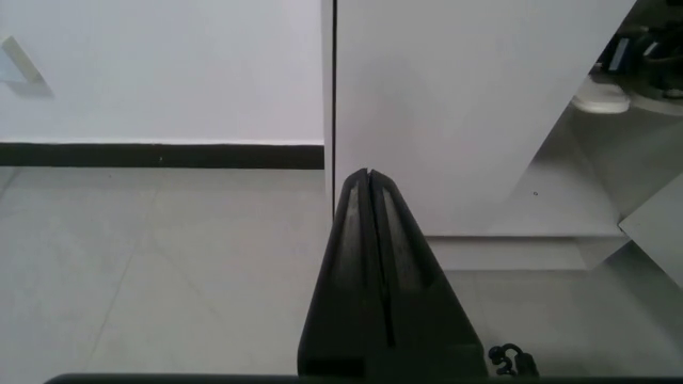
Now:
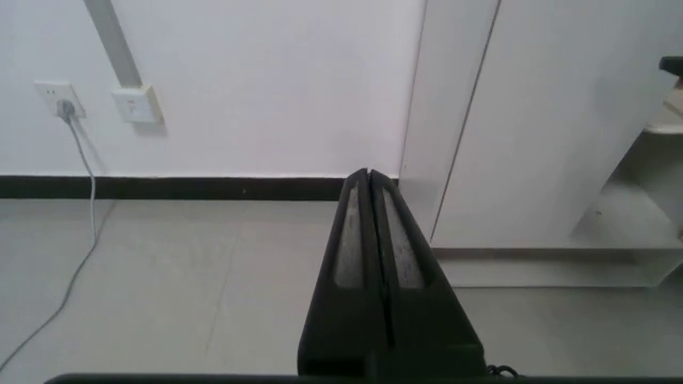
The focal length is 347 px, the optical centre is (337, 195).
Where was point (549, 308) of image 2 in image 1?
[472, 294]
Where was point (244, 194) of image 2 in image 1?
[157, 162]
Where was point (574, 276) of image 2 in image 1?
[507, 259]
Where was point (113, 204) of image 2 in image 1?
[15, 172]
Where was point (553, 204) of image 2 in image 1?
[463, 189]
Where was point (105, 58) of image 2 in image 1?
out of view
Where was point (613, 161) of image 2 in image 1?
[527, 143]
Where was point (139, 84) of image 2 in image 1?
out of view
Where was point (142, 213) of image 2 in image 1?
[46, 183]
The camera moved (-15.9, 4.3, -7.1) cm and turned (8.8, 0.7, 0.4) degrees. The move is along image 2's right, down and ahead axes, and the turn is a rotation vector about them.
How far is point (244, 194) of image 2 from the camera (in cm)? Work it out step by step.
In image 1: (157, 162)
Lens distortion: small
With the camera's turn undone = (157, 162) rotated by (-8.8, -0.7, -0.4) degrees = (152, 217)
Parallax in x = 152 − 244 = -92 px
Pixels from centre = 152 − 337 = -185 px
Depth = (focal length × move right − pixels from centre × move ahead) / parallax = (347 × (-15.9) − (-185) × (-7.1)) / (-92) = (-5517.3 − 1313.5) / (-92) = -6830.8 / (-92) = 74.2 cm
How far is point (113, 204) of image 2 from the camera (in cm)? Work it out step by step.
In image 1: (15, 172)
Lens distortion: small
With the camera's turn undone = (15, 172) rotated by (-8.8, -0.7, -0.4) degrees = (6, 228)
Parallax in x = 6 − 113 = -107 px
Pixels from centre = 6 − 337 = -331 px
Depth = (focal length × move right − pixels from centre × move ahead) / parallax = (347 × (-15.9) − (-331) × (-7.1)) / (-107) = (-5517.3 − 2350.1) / (-107) = -7867.4 / (-107) = 73.5 cm
